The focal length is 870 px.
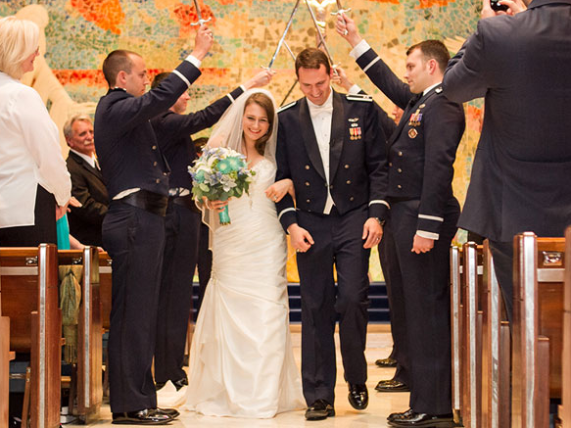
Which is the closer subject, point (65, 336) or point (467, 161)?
point (65, 336)

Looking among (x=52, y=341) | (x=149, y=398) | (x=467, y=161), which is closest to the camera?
(x=52, y=341)

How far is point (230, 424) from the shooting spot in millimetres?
4787

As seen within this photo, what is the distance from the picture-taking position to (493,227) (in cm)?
295

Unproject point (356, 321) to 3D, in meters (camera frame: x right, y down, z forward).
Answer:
(0.40, 0.61, 4.89)

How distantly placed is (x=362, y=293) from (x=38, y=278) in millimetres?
1847

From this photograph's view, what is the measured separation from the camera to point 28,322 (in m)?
4.06

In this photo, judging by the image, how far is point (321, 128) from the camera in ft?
17.0

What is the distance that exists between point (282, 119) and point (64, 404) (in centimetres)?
222

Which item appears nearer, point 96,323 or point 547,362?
point 547,362

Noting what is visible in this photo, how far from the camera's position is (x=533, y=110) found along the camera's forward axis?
2.90 m

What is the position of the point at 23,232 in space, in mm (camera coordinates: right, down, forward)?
(-1309, 93, 4306)

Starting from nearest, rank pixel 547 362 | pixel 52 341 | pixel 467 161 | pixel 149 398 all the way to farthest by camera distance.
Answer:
pixel 547 362 < pixel 52 341 < pixel 149 398 < pixel 467 161

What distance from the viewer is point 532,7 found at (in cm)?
293

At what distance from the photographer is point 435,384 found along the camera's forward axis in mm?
4618

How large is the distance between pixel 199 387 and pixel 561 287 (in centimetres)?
304

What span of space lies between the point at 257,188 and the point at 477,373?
1.96 metres

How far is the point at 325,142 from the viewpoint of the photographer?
517 cm

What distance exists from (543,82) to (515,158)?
0.26m

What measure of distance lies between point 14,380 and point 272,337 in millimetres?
1479

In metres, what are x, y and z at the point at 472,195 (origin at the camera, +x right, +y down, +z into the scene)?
(0.65, -0.06, 3.01)

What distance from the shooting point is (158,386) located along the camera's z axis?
6115 millimetres

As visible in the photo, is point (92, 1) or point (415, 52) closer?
point (415, 52)
